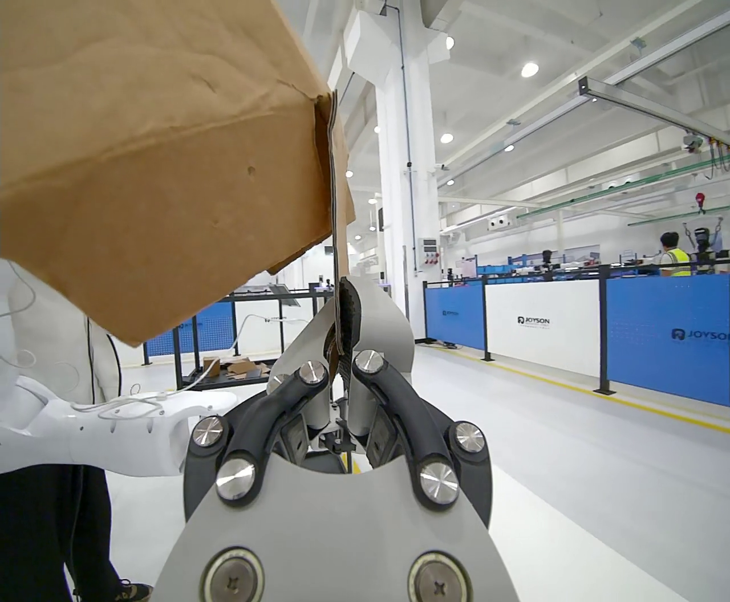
Which is closest to the camera between pixel (226, 553) and pixel (620, 203)?
Options: pixel (620, 203) | pixel (226, 553)
pixel (226, 553)
I want to know how far pixel (421, 533) is from the camera.
Options: 5cm | 4cm
5cm
Work out how far pixel (462, 112) is from the camera's viewpoint.
Options: 431cm | 882cm | 210cm
431cm
Need depth of pixel (420, 216) from the camera.
Options: 620cm | 383cm
383cm
Between pixel (619, 235) and pixel (462, 112), what's the distance?
Options: 938cm | 1604cm | 548cm | 320cm
320cm
the depth at pixel (619, 235)?
Options: 40cm | 396cm | 86cm | 185cm
396cm
how far is it pixel (620, 203) to pixel (226, 553)
Options: 1196cm | 624cm
624cm
How far away does pixel (377, 480) sit from the point where this was shot?
Options: 6cm | 9cm
6cm
